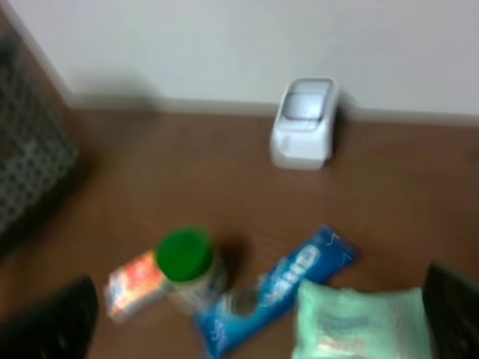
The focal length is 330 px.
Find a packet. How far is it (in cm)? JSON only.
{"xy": [246, 309], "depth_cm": 35.0}
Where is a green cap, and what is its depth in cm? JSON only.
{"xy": [184, 249], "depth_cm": 35.6}
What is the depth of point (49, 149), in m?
0.569
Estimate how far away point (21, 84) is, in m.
0.506
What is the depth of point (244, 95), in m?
0.691
